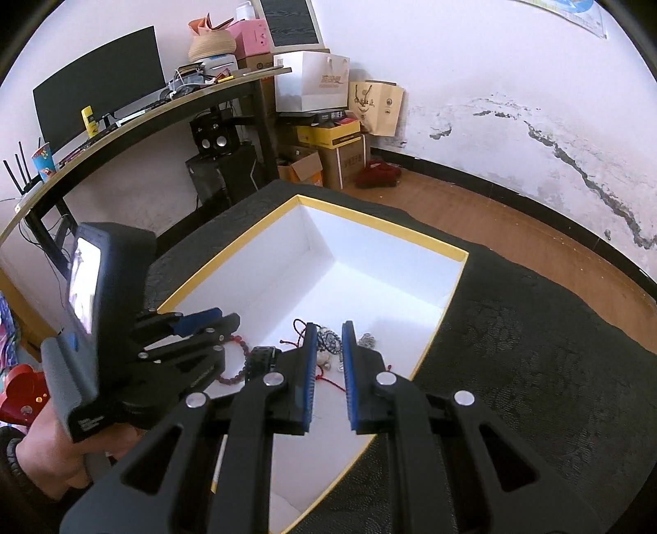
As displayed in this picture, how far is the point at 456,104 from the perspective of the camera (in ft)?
3.46

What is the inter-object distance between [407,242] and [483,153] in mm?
1336

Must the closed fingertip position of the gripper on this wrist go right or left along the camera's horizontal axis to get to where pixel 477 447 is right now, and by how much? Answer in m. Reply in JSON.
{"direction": "right", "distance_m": 0.037}

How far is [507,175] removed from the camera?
1.11 m

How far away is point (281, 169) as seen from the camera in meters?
1.11

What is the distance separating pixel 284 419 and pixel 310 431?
0.675ft

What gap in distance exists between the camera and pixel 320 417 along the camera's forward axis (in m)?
0.24

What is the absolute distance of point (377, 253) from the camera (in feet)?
1.05

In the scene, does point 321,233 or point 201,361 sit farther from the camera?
point 321,233

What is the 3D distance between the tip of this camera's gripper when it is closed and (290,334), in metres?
0.20

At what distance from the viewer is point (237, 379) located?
0.891 feet

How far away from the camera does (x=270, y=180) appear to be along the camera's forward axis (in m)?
1.01

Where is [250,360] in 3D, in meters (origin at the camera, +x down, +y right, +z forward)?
(0.091, -0.078, 0.229)

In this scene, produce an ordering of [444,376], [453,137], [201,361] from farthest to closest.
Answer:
[453,137] → [444,376] → [201,361]

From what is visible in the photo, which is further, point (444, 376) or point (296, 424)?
point (444, 376)

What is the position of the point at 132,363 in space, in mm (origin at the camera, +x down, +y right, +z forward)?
(57, -119, 109)

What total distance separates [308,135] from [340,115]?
209 millimetres

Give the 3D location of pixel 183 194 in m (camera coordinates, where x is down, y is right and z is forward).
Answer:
(-0.414, -0.810, 1.183)

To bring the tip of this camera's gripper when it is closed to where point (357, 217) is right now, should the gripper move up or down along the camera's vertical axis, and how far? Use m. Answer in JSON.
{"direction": "up", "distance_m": 0.100}

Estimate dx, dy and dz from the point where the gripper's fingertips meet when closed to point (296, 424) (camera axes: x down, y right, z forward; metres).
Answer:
(0.010, -0.011, -0.065)

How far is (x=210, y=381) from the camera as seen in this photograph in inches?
5.46

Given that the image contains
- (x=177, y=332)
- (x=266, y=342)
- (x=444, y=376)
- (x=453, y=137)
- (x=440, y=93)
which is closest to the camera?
(x=177, y=332)

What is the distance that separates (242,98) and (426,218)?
47.68 inches

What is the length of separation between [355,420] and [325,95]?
1.46 m

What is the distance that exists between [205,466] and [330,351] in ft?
0.82

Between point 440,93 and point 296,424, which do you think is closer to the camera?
point 296,424

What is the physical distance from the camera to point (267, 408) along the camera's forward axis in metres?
0.07
